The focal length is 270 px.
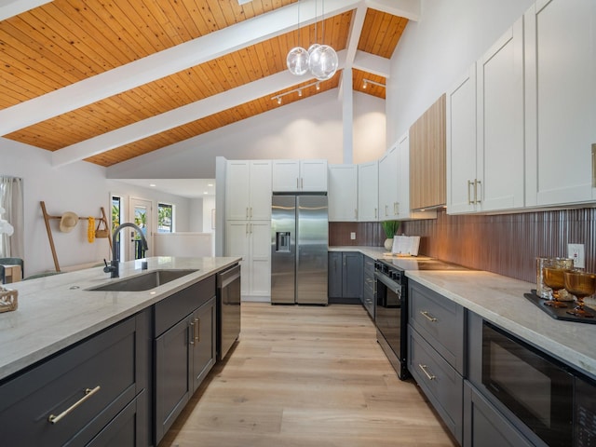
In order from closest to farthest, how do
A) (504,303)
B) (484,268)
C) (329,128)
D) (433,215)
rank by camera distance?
(504,303) < (484,268) < (433,215) < (329,128)

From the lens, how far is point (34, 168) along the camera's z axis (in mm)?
4520

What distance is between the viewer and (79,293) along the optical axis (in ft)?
4.38

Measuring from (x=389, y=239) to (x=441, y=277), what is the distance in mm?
2138

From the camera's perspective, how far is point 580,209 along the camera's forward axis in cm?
140

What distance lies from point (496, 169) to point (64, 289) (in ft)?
8.10

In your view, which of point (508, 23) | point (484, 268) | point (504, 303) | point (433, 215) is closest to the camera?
point (504, 303)

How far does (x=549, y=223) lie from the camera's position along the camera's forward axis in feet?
5.19

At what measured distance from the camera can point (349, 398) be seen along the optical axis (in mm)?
1972

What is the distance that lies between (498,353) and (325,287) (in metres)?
3.21

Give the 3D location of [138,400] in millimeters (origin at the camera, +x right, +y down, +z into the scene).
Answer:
(-716, 795, 1214)

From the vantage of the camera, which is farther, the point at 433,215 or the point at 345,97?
the point at 345,97

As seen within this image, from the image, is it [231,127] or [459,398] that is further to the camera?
[231,127]

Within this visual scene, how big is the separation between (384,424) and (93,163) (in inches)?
270

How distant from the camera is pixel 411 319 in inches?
81.6

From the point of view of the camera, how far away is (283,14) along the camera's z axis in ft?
11.1

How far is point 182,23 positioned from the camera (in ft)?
9.96

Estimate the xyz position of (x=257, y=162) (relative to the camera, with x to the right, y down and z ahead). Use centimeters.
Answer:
(-68, -102, 454)

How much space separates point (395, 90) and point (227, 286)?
13.2 feet

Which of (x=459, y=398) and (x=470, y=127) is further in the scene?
(x=470, y=127)

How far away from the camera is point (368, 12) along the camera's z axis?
3.90 metres

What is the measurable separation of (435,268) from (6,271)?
4.86 meters

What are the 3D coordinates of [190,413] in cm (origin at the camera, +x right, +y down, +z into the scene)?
(-72, 127, 182)
